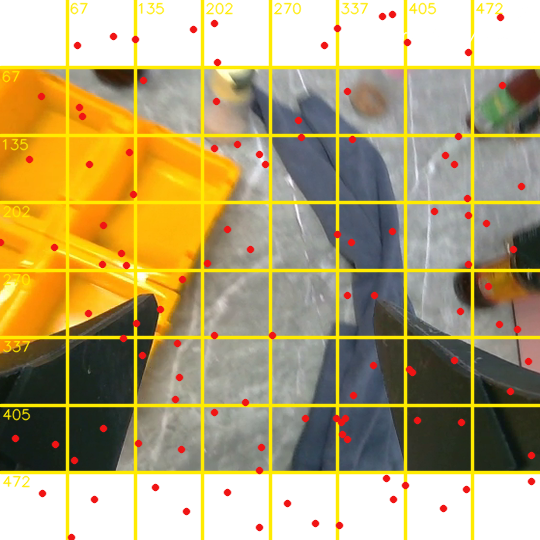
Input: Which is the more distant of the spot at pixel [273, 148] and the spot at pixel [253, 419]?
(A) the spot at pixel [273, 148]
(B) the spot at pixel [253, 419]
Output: A
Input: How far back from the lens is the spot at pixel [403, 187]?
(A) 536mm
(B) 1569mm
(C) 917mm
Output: A
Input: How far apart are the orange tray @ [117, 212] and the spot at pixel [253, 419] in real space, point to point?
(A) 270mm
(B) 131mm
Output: A
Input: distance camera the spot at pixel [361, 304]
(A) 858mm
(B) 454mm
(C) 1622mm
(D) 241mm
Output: B
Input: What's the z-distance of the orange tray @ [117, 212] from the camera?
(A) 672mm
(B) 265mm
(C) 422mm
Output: C
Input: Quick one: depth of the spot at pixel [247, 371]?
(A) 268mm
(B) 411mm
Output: B
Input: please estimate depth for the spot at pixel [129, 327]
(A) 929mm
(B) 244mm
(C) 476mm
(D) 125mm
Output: D
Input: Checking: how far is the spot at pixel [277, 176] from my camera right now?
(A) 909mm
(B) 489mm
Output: B
